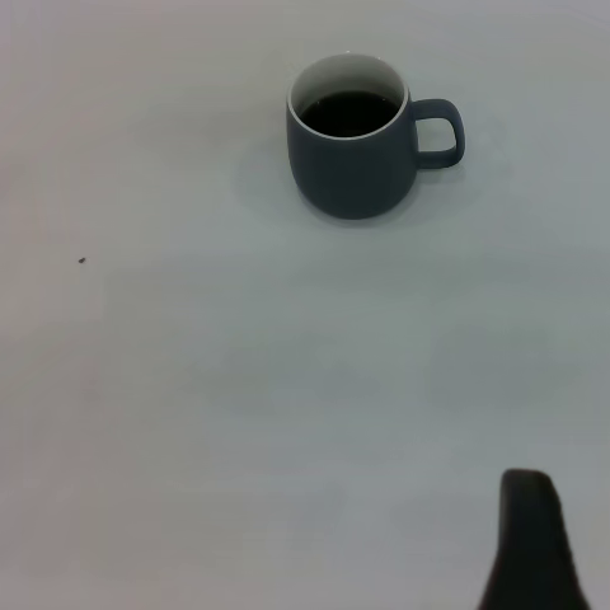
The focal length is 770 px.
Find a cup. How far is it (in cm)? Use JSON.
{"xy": [351, 159], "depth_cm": 52.3}
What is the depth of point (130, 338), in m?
0.53
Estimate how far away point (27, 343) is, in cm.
53.2
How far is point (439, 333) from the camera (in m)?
0.54
